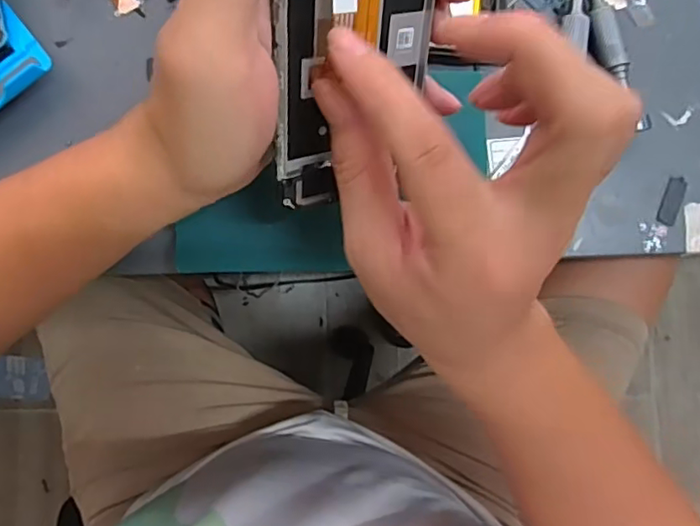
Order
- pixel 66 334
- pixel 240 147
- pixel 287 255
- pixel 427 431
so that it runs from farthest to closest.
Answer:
1. pixel 427 431
2. pixel 66 334
3. pixel 287 255
4. pixel 240 147

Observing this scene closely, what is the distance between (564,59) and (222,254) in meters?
0.192

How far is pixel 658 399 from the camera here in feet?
3.703

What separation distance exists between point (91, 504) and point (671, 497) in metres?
0.463

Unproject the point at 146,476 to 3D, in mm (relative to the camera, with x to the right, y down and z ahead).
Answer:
(-185, 188, 524)

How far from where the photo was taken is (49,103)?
1.002ft

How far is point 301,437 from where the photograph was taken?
0.507m

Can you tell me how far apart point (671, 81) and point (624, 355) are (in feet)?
1.016

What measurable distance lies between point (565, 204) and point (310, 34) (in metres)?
0.109

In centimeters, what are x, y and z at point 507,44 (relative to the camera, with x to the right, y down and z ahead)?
(4.7, -6.6, 17.0)

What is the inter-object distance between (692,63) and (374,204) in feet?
0.810

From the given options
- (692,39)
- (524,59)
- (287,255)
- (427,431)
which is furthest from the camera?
(427,431)

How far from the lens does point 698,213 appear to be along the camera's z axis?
0.345m

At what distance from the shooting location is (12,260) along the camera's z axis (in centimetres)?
22.6

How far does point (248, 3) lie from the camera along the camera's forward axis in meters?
0.176

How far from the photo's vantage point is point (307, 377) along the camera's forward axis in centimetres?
102.7

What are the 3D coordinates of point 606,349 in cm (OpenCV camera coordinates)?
(23.3, 7.6, 56.4)

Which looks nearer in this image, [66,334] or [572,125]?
[572,125]

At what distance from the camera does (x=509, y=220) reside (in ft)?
0.649

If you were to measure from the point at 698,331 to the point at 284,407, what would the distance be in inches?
35.41

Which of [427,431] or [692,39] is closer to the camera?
[692,39]

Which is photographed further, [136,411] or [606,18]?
[136,411]

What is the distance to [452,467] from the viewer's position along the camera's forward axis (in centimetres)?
56.2
